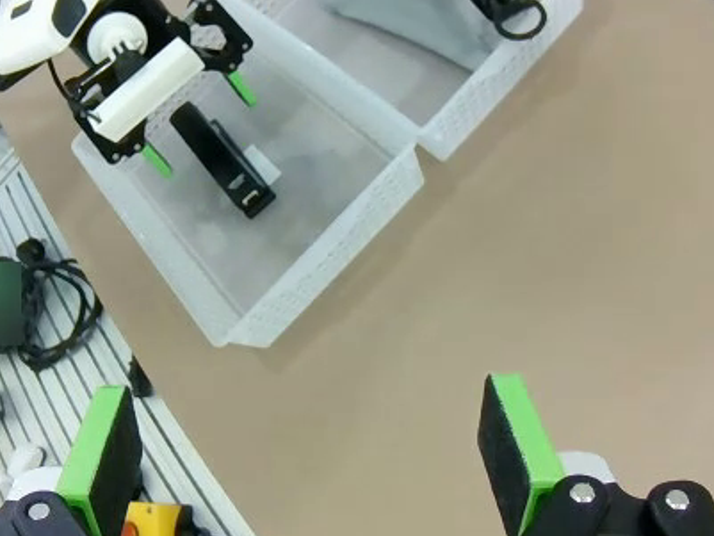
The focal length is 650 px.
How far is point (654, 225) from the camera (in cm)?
43.1
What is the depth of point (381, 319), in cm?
49.7
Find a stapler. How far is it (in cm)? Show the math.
Position in the image: (221, 161)
Endpoints: (180, 105), (263, 208)
Size in the image = sqrt((263 - 180)^2 + (208 - 105)^2) = 132 px
True size ≈ 12.4 cm
Distance from the camera = focal length * true size / size in the image = 650 * 12.4 / 132 = 61.1 cm
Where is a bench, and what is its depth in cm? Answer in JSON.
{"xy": [657, 234], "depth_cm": 42.8}
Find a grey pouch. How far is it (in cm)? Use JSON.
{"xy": [415, 11], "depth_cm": 54.9}
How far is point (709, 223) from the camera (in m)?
0.412
